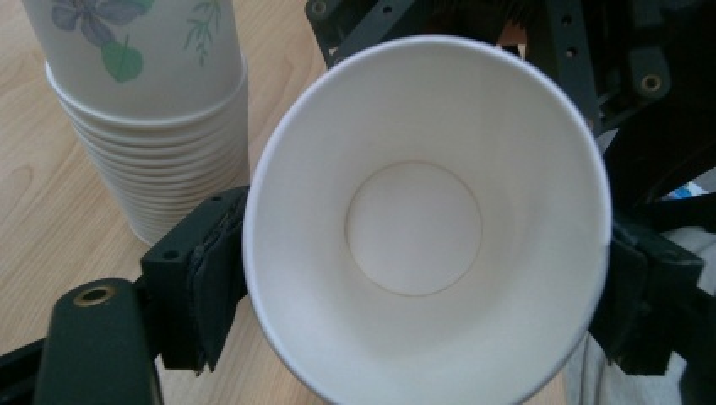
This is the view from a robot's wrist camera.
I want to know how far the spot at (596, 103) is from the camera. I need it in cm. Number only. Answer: 10.8
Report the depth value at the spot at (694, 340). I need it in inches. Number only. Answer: 2.5
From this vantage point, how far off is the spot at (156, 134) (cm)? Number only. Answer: 13.6
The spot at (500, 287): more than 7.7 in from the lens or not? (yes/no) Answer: No
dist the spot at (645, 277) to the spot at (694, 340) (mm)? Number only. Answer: 12
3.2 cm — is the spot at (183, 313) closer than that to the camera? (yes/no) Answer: No
